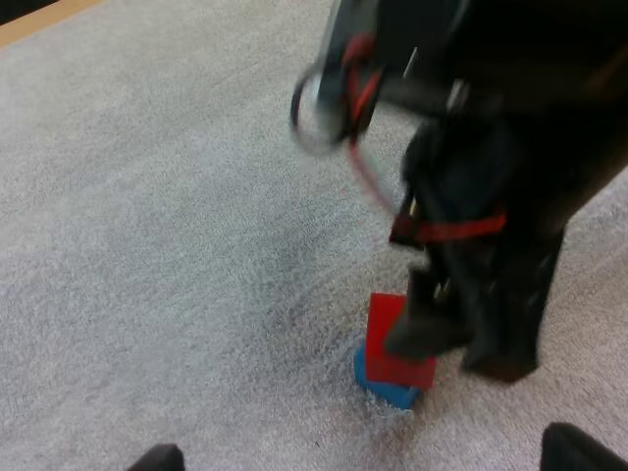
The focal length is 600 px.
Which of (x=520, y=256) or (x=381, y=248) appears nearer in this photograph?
(x=520, y=256)

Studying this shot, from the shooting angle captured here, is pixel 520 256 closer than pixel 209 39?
Yes

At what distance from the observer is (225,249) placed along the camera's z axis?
37.2 cm

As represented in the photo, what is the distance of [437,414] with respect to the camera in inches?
13.13

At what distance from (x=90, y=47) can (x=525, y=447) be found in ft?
1.28

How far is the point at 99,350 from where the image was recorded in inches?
13.49

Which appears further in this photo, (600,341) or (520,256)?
(600,341)

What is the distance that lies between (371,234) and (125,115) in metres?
0.18

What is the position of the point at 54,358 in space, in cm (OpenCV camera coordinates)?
(-15.3, 6.3, 33.9)

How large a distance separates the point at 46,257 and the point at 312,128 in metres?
0.19

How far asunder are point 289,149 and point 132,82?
0.393ft

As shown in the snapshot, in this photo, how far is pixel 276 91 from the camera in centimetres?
42.1

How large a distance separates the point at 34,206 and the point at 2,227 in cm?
2.2

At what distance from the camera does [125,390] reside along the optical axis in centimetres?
33.4

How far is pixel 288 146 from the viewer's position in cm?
40.6

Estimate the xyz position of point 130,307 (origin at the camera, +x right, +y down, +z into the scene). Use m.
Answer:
(-0.116, 0.036, 0.354)

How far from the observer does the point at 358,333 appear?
1.174 ft

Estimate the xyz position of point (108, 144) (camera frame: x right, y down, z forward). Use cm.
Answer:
(-14.3, -6.7, 39.6)

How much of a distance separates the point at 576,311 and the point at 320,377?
0.522ft

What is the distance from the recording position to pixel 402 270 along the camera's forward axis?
0.38m

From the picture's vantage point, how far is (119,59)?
42.7 centimetres
